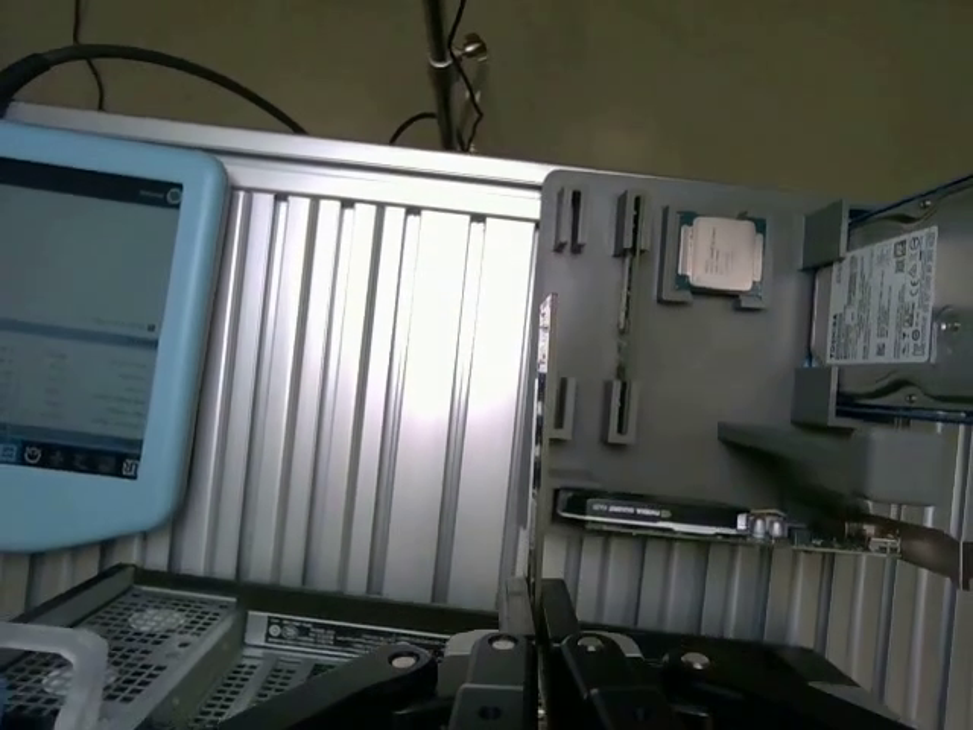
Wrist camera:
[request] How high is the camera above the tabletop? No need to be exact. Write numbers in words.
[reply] Three hundred sixty-four millimetres.
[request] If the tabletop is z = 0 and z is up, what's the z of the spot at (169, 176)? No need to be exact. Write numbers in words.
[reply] Thirty-five millimetres.
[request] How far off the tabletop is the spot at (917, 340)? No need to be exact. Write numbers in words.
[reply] One hundred one millimetres.
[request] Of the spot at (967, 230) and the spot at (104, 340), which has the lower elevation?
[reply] The spot at (104, 340).
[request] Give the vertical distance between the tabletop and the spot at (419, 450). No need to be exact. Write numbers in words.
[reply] Zero millimetres.
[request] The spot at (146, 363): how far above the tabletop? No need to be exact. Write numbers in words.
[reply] Thirty-two millimetres.
